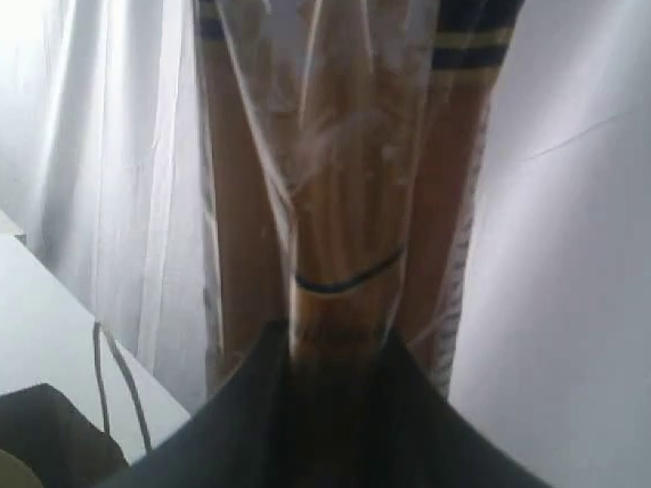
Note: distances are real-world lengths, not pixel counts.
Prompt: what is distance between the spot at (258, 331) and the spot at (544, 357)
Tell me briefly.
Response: Best guess: 39.0 cm.

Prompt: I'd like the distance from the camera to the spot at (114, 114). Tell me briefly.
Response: Somewhere near 79.8 cm.

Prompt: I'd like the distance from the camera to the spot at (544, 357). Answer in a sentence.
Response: It's about 46.0 cm away.

